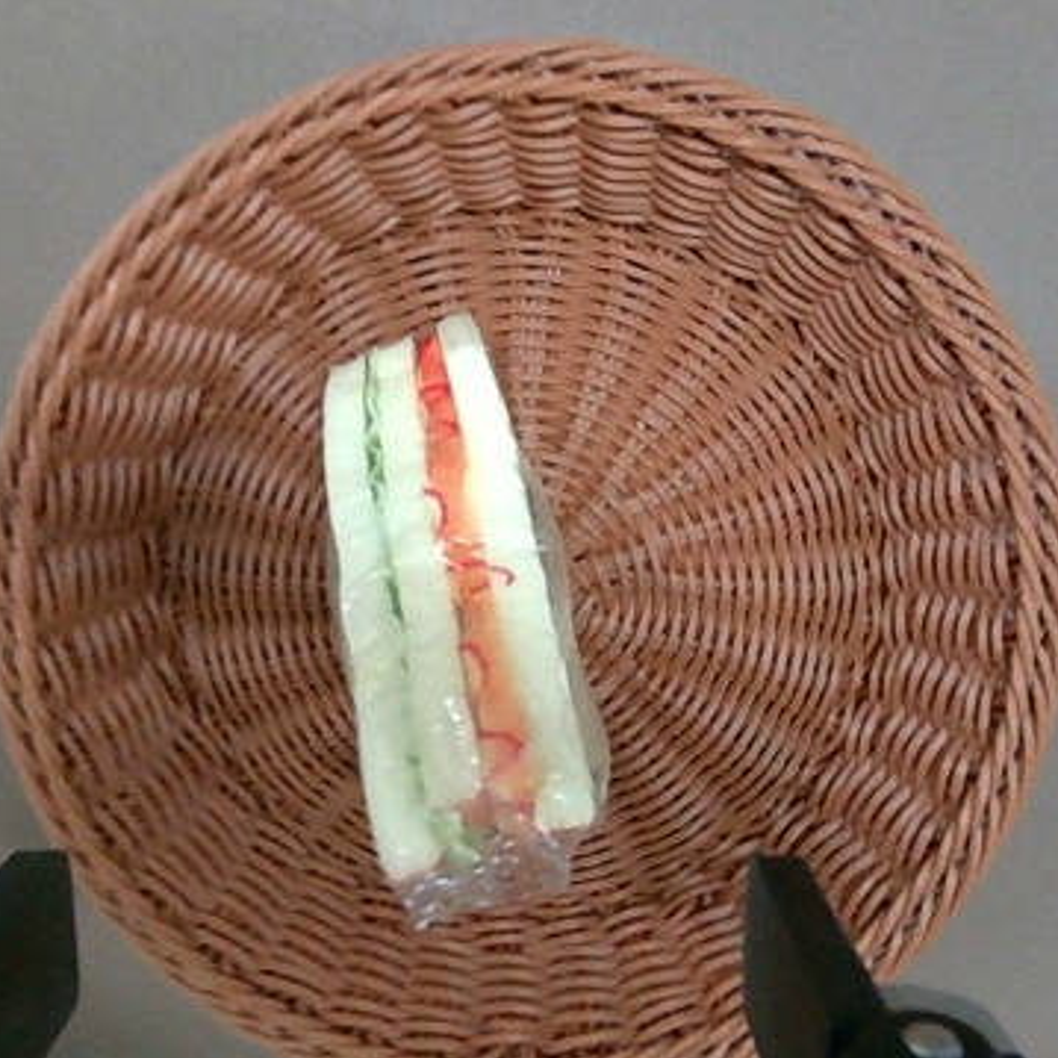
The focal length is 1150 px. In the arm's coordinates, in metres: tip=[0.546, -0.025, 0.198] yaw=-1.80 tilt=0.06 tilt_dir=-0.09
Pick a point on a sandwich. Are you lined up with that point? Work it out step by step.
Sandwich: pixel (452, 626)
Where the gripper would land: (447, 712)
Error right in the image: about 0.000 m
Error up in the image: about 0.016 m
Image right, in the arm's axes = (cos(yaw), sin(yaw)) = (cos(-1.80), sin(-1.80)) = (-0.227, -0.974)
Image up, in the arm's axes = (-sin(yaw), cos(yaw)) = (0.974, -0.227)
Move = error right * image right + error up * image up = 0.000 * (-0.227, -0.974) + 0.016 * (0.974, -0.227) = (0.016, -0.004) m
New position = tip + move = (0.546, -0.025) + (0.016, -0.004) = (0.562, -0.029) m
Length of the move = sqrt(0.016^2 + (-0.004)^2) = 0.016 m
Lined up (within 0.02 m)? 0.016 < 0.02, so yes
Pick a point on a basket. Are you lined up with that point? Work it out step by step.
Basket: pixel (820, 523)
Where the gripper would land: (447, 712)
Error right in the image: about 0.106 m
Error up in the image: about 0.028 m
Image right, in the arm's axes = (cos(yaw), sin(yaw)) = (cos(-1.80), sin(-1.80)) = (-0.227, -0.974)
Image up, in the arm's axes = (-sin(yaw), cos(yaw)) = (0.974, -0.227)
Move = error right * image right + error up * image up = 0.106 * (-0.227, -0.974) + 0.028 * (0.974, -0.227) = (0.003, -0.110) m
New position = tip + move = (0.546, -0.025) + (0.003, -0.110) = (0.549, -0.135) m
Length of the move = sqrt(0.003^2 + (-0.110)^2) = 0.110 m
Lined up (within 0.02 m)? 0.110 >= 0.02, so no
